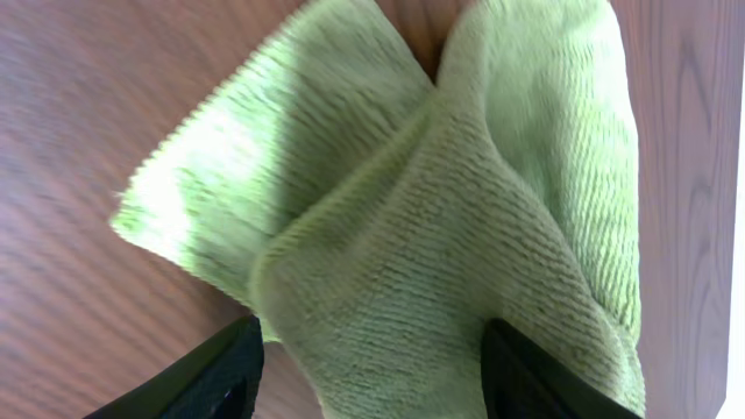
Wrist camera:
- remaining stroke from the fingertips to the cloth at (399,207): 2 cm
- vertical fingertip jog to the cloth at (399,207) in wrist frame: 3 cm up
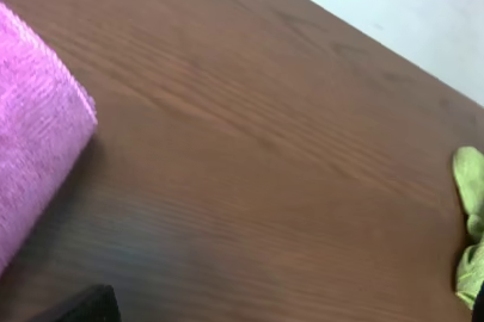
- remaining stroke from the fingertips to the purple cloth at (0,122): 6 cm
